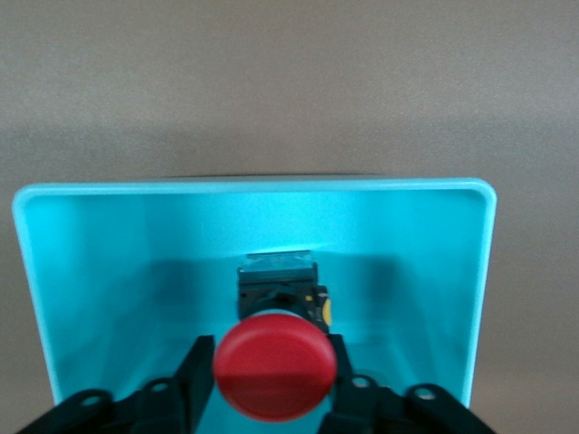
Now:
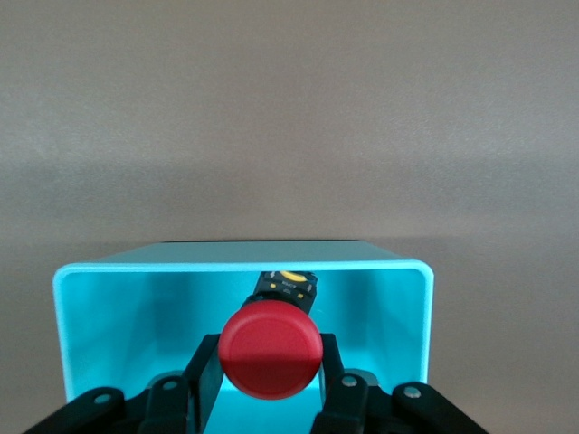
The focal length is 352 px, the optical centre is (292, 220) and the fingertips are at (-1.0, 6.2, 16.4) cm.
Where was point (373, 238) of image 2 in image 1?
[402, 173]
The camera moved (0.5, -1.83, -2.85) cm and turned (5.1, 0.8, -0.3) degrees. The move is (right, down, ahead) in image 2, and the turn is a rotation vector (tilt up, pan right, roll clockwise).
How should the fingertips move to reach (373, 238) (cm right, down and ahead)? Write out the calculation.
Match in image 1: (402, 173)
Lens distortion: small
With the camera's turn undone = (402, 173) rotated by (-5.1, -0.8, 0.3) degrees = (396, 205)
Shift in y = 205 − 238 = -33 px
Pixels from centre = 205 − 220 = -15 px
Depth = (focal length × move down − pixels from centre × move ahead) / shift = (352 × (-1.83) − (-15) × (-2.85)) / (-33) = (-644.16 − 42.75) / (-33) = -686.91 / (-33) = 20.8 cm
Right of the camera = (x − centre x) × depth / focal length = (373 − 292) × 20.8 / 352 = 4.8 cm
Down from the camera = (y − centre y) × depth / focal length = (238 − 220) × 20.8 / 352 = 1.1 cm
Offset = (right, down, depth) − fingertips = (4.8, 1.1, 20.8) − (-1.0, 6.2, 16.4) = (5.8, -5.1, 4.4) cm
Between the fingers? no
